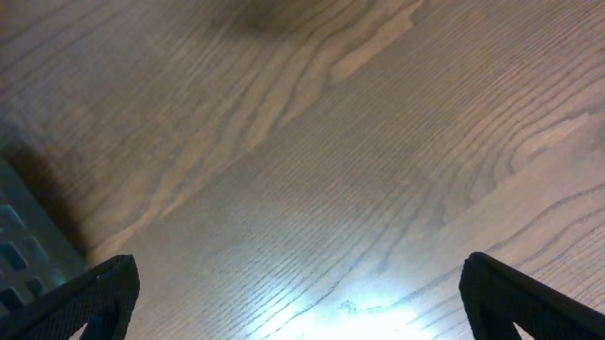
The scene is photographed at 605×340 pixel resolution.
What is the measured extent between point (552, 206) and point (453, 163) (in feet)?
0.358

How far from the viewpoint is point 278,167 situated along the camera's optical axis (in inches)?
12.22

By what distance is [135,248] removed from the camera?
0.316 metres

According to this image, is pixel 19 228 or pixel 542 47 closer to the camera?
pixel 19 228

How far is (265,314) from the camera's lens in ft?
1.033

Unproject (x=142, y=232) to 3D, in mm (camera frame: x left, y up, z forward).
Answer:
(163, -66, 316)

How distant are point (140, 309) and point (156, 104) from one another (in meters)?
0.214

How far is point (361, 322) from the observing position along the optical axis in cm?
31.3

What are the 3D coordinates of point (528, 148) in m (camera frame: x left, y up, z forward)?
(-0.229, 0.020, 0.304)

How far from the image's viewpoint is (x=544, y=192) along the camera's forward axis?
1.001ft

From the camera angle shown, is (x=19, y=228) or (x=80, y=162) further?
(x=80, y=162)

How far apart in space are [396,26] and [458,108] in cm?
10.2

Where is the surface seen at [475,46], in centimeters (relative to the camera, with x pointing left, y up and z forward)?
(-17.4, 12.2, 30.3)

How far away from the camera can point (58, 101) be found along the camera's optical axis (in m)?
0.314

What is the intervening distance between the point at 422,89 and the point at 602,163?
19.4 cm

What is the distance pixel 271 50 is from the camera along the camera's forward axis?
0.307m

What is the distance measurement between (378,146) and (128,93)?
0.261 metres

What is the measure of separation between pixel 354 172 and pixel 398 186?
0.151 feet

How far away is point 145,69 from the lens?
1.020ft

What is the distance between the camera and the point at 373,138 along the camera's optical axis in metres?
0.307
